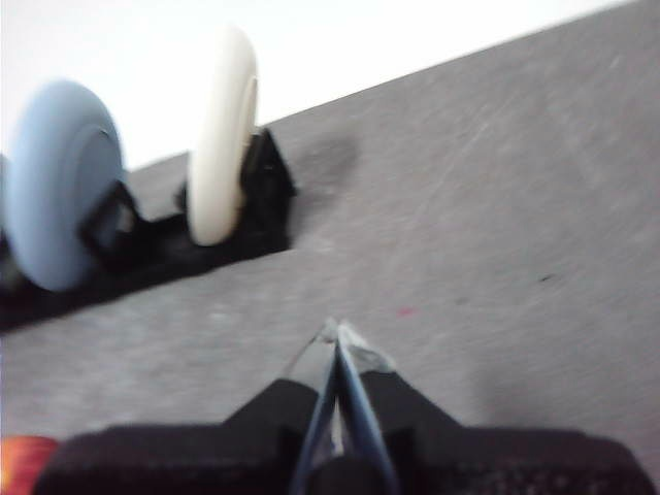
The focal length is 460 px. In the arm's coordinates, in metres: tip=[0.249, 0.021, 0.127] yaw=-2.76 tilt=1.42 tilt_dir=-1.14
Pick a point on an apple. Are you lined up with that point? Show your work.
Apple: at (22, 458)
Spot straight below the gripper: below the picture
Error right in the picture ≈ -0.184 m
Error up in the picture ≈ 0.041 m
Picture right, in the arm's axes = (cos(yaw), sin(yaw)) = (cos(-2.76), sin(-2.76)) = (-0.928, -0.372)
Picture up, in the arm's axes = (-sin(yaw), cos(yaw)) = (0.372, -0.928)
Move = error right × picture right + error up × picture up = -0.184 × (-0.928, -0.372) + 0.041 × (0.372, -0.928) = (0.186, 0.030) m
Target = tip + move = (0.249, 0.021) + (0.186, 0.030) = (0.435, 0.051) m
Distance to move = √(0.186² + 0.030²) = 0.188 m
Lined up (within 0.02 m)? 0.188 ≥ 0.02, so no
